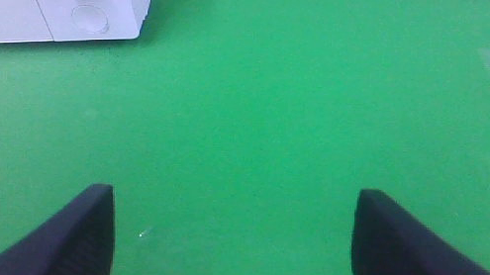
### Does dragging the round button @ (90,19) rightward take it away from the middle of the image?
No.

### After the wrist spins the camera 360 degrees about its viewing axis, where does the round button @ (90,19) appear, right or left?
Left.

